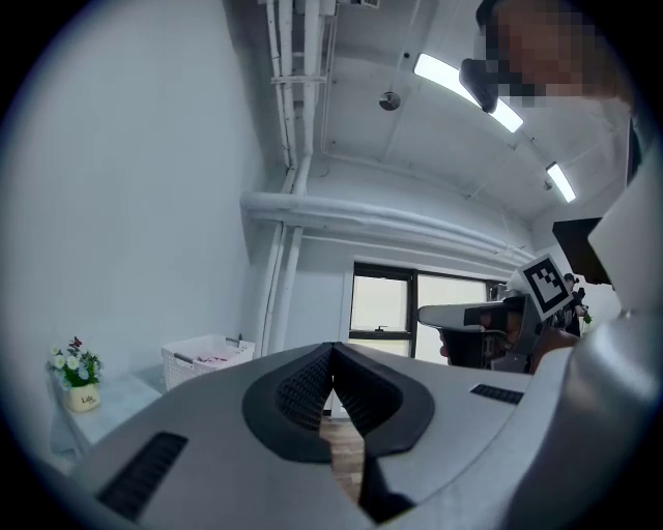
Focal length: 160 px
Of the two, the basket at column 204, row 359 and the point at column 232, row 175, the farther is the point at column 232, row 175.
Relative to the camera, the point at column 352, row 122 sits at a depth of 1.55 m.
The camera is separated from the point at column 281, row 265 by 1.54 m.
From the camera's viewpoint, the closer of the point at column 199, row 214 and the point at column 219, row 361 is the point at column 219, row 361.
